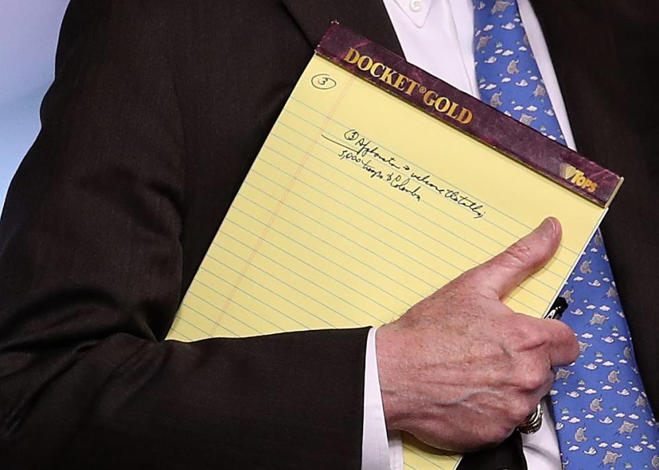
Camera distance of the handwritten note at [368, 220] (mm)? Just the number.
1018

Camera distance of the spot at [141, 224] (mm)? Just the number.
1028

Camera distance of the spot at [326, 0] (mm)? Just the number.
1090

